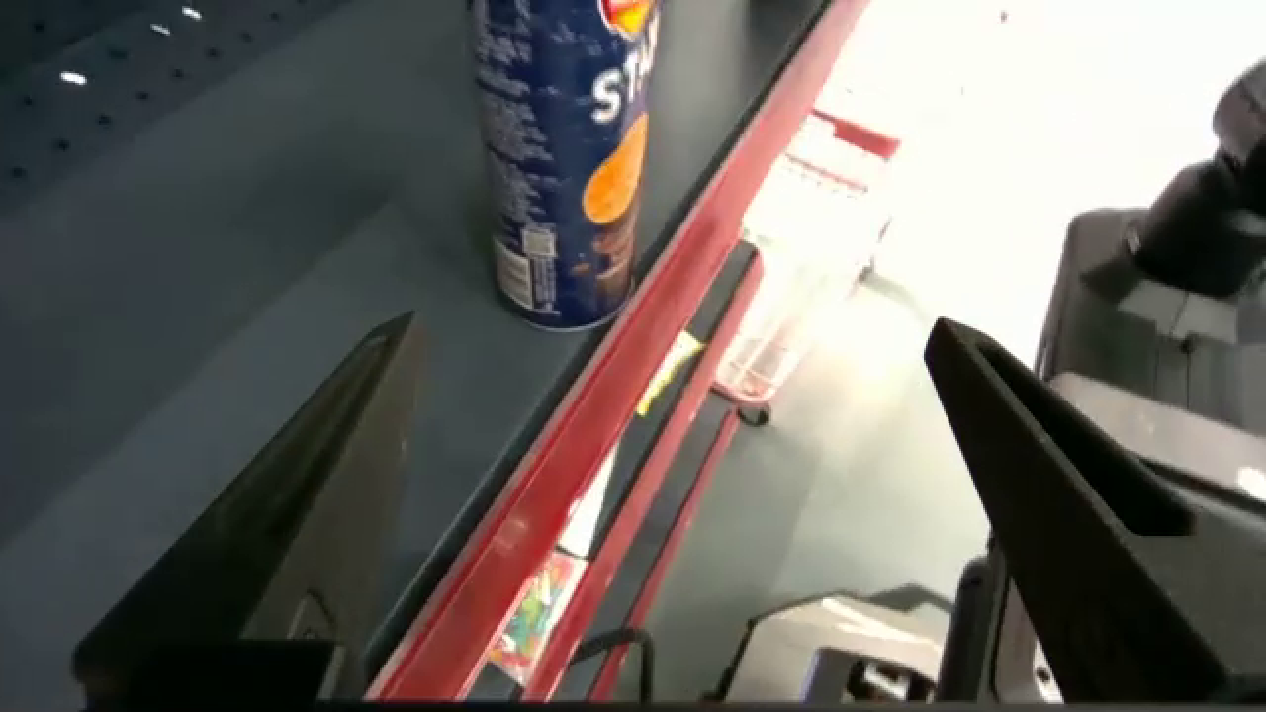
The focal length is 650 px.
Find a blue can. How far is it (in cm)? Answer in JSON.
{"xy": [564, 50], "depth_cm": 20.3}
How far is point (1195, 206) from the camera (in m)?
0.45
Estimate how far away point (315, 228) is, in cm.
33.3
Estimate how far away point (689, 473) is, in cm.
116.6
